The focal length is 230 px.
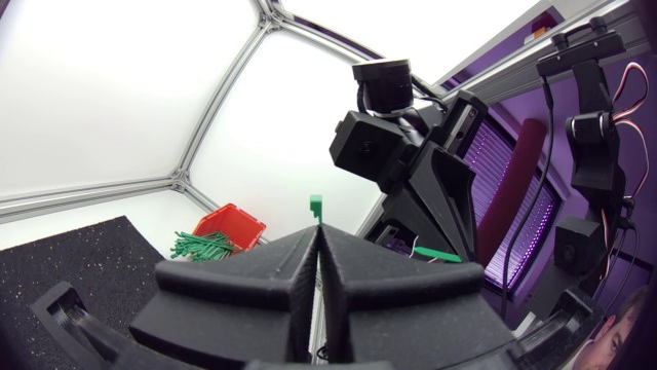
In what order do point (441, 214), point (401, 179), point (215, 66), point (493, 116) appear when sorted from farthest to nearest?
1. point (493, 116)
2. point (215, 66)
3. point (401, 179)
4. point (441, 214)

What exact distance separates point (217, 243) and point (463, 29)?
2.648 ft

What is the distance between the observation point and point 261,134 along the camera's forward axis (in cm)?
80.7

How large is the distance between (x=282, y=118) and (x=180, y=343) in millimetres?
809

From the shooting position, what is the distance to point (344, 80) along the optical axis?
780mm

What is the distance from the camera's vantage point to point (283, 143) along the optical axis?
2.634 ft

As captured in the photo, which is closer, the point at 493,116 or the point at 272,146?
the point at 272,146

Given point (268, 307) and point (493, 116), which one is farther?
point (493, 116)

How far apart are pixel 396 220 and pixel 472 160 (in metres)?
2.888

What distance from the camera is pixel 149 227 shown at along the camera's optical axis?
0.503m

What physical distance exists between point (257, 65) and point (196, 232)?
2.055 feet

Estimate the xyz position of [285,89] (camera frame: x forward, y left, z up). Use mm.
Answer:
(795, 118, 278)

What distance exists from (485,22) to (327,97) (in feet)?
1.869

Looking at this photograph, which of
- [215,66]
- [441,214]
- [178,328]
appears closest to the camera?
[178,328]

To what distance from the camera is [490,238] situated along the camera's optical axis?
176.7 centimetres

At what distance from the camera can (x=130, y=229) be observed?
42.7cm

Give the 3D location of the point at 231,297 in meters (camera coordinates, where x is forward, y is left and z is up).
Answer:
(0.036, 0.016, -0.024)

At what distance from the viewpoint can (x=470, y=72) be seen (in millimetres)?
1695

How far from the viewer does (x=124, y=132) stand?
0.472 metres

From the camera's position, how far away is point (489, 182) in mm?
2387

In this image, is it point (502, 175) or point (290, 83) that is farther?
point (502, 175)

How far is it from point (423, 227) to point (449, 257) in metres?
0.029

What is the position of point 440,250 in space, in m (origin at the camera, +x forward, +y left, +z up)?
(0.114, -0.070, -0.047)
